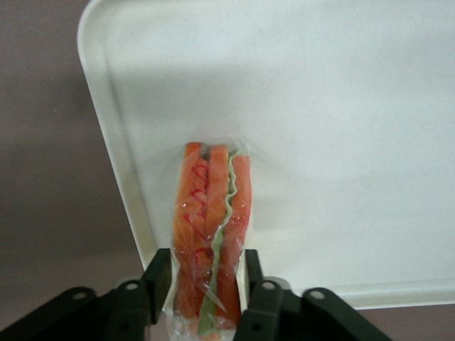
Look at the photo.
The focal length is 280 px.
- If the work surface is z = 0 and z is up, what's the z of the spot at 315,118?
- approx. 0.0cm
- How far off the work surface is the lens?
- approx. 19.0cm
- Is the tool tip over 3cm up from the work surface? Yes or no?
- yes
